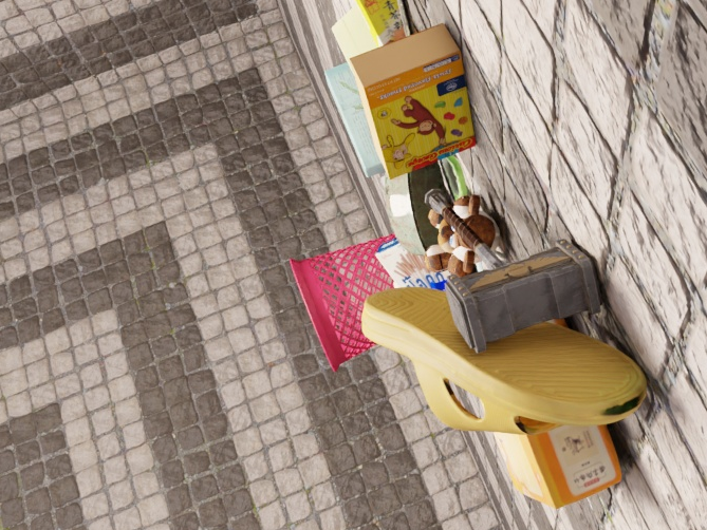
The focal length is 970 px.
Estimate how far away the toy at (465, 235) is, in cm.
98.1
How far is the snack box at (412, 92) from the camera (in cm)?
87.8
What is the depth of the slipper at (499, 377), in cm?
72.4
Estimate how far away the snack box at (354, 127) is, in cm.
146.7
